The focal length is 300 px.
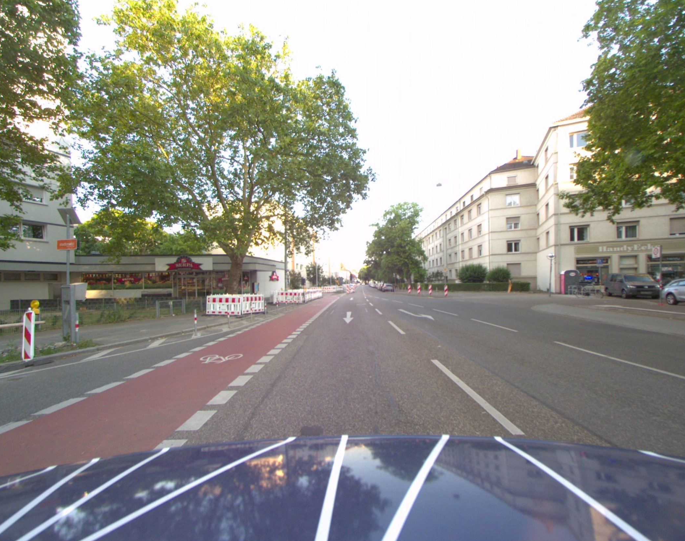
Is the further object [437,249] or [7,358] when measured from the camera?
[437,249]

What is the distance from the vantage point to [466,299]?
82.1ft

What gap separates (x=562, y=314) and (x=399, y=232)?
40.5 m

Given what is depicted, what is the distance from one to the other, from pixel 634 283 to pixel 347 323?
23.5 metres

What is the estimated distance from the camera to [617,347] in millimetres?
7247

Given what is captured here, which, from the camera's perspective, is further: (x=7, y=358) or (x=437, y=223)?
(x=437, y=223)

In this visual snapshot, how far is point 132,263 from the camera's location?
2511 cm

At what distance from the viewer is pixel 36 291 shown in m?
21.9

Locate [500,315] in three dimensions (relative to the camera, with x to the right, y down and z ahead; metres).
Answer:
(7.46, 2.12, 13.83)

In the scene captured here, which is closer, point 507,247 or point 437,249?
point 507,247

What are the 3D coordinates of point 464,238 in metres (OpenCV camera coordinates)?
(20.75, -5.29, 50.49)

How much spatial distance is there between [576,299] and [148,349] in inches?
1073

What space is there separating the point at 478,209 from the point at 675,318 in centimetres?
3573

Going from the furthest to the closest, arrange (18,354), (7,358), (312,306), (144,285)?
1. (144,285)
2. (312,306)
3. (18,354)
4. (7,358)

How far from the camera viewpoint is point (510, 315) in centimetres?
1373

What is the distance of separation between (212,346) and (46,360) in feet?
11.8

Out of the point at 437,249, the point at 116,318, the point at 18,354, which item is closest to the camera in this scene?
the point at 18,354

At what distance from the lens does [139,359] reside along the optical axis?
7267 mm

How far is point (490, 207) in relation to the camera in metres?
40.1

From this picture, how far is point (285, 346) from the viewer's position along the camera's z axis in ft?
26.7

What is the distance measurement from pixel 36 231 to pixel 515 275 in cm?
5012

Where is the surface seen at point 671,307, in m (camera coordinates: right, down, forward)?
(16.75, 1.88, 14.88)

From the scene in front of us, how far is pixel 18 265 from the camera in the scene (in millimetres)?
19794
